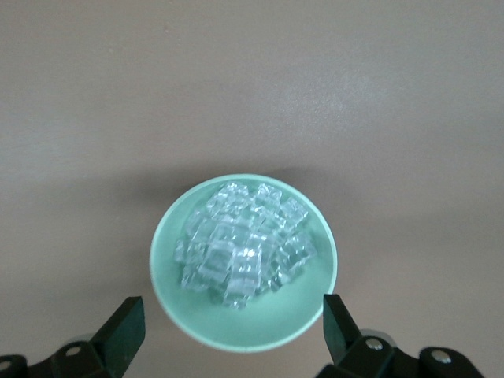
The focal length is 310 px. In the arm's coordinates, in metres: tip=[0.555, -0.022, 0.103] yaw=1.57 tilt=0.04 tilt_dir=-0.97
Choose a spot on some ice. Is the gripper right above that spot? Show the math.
Ice: pixel (241, 244)
Going straight down, the gripper lands at: (243, 245)
Offset right in the picture ≈ -0.003 m
Offset up in the picture ≈ 0.001 m
Picture right, in the arm's axes = (cos(yaw), sin(yaw)) = (cos(1.57), sin(1.57)) = (0.001, 1.000)
Picture up, in the arm's axes = (-sin(yaw), cos(yaw)) = (-1.000, 0.001)
Move = offset right × picture right + offset up × picture up = -0.003 × (0.001, 1.000) + 0.001 × (-1.000, 0.001) = (-0.001, -0.003) m
Target = tip + move = (0.555, -0.022) + (-0.001, -0.003) = (0.554, -0.025) m
Distance to move = √((-0.001)² + (-0.003)²) = 0.003 m
Lined up (within 0.02 m)? 0.003 < 0.02, so yes
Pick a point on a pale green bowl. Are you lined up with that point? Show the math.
Pale green bowl: pixel (236, 335)
Going straight down, the gripper lands at: (243, 245)
Offset right in the picture ≈ -0.006 m
Offset up in the picture ≈ -0.068 m
Picture right, in the arm's axes = (cos(yaw), sin(yaw)) = (cos(1.57), sin(1.57)) = (0.001, 1.000)
Picture up, in the arm's axes = (-sin(yaw), cos(yaw)) = (-1.000, 0.001)
Move = offset right × picture right + offset up × picture up = -0.006 × (0.001, 1.000) + (-0.068) × (-1.000, 0.001) = (0.068, -0.006) m
Target = tip + move = (0.555, -0.022) + (0.068, -0.006) = (0.623, -0.028) m
Distance to move = √(0.068² + (-0.006)²) = 0.068 m
Lined up (within 0.02 m)? 0.068 ≥ 0.02, so no
